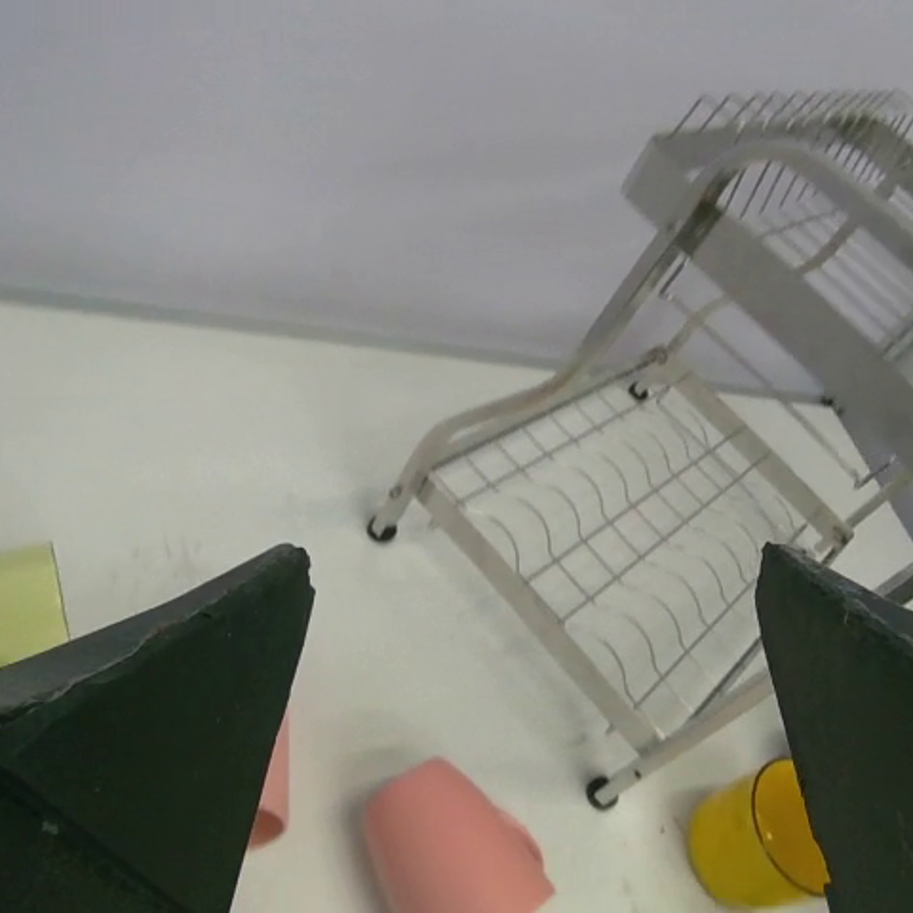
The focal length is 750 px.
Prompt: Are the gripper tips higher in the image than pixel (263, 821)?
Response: Yes.

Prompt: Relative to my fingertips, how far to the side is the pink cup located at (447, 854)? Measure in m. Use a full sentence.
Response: Seen from the wrist camera, the pink cup located at (447, 854) is offset from the fingertips by 0.048 m left.

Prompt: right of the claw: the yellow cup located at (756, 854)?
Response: yes

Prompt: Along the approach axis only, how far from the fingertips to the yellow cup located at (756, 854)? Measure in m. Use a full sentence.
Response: Along the tool axis, the yellow cup located at (756, 854) sits beyond the tool tip by 0.033 m.

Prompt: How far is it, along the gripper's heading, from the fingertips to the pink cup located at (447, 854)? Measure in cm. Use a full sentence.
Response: The remaining forward travel before the fingers are even with the pink cup located at (447, 854) is 1.3 cm.

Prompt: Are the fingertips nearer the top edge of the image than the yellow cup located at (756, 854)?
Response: Yes.

